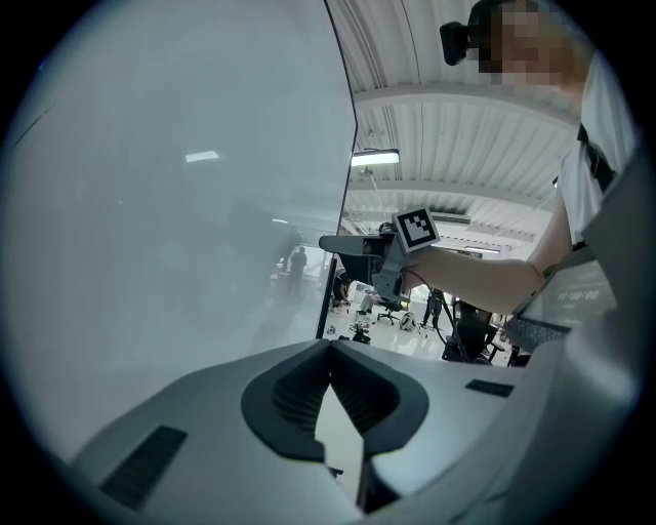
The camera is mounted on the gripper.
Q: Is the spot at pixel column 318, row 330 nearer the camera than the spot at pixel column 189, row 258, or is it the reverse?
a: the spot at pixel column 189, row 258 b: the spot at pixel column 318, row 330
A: a
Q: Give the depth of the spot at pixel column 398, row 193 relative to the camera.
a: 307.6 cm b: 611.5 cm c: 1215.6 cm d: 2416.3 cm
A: a
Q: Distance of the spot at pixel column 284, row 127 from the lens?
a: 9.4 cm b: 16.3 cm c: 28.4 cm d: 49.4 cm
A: b
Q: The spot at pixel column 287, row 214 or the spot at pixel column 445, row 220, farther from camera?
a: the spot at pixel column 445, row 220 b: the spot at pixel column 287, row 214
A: a
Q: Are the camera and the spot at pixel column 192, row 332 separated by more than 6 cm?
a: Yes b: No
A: a
